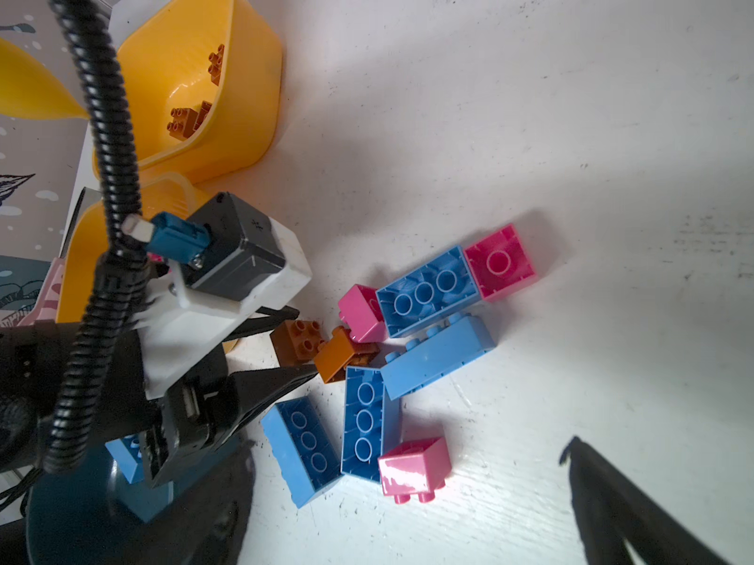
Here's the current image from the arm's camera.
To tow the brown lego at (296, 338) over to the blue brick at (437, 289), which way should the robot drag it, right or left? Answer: right
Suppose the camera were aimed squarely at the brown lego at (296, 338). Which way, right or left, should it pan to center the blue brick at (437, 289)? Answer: right
